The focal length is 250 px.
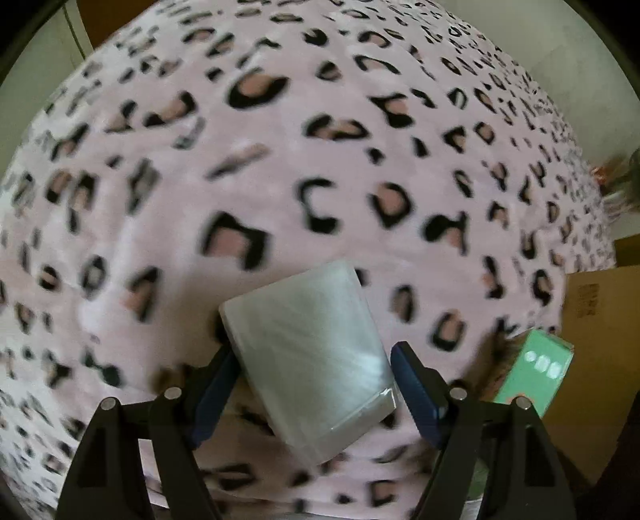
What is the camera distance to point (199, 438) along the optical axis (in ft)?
0.203

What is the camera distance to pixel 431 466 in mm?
133

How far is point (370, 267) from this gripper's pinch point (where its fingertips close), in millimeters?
50

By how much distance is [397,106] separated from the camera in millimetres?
144

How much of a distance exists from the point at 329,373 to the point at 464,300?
104mm

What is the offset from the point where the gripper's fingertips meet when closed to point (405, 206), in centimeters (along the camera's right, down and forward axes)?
(5.5, -7.7, 0.8)

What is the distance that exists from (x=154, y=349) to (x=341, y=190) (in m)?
0.136

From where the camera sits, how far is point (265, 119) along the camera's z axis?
0.128 metres

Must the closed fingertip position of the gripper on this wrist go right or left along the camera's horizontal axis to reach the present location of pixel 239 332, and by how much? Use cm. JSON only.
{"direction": "left", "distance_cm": 3.0}

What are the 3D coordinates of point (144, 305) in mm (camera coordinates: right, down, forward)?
(-92, 16, 109)

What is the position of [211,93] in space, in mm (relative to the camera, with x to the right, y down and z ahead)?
(-73, -127, 125)

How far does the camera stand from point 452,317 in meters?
0.139

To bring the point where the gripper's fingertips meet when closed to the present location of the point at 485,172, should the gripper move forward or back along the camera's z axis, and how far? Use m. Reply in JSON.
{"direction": "forward", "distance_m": 0.030}

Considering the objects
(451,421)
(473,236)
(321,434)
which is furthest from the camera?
(473,236)

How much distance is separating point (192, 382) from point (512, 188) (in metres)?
0.278

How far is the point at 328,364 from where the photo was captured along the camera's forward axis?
0.099 m

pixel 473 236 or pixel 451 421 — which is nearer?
pixel 451 421

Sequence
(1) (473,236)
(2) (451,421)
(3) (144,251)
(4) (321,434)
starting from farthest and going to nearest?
(1) (473,236)
(3) (144,251)
(4) (321,434)
(2) (451,421)

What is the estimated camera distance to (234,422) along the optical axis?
114mm

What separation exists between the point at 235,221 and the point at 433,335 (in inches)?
5.25

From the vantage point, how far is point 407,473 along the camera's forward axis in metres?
0.131

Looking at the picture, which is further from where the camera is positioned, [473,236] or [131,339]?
[473,236]

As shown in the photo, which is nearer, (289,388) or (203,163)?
(289,388)

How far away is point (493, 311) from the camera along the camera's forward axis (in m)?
0.145

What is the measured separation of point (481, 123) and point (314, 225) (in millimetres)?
205

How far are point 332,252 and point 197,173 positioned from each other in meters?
0.090

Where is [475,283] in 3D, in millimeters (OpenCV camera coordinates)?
(109, 5, 142)
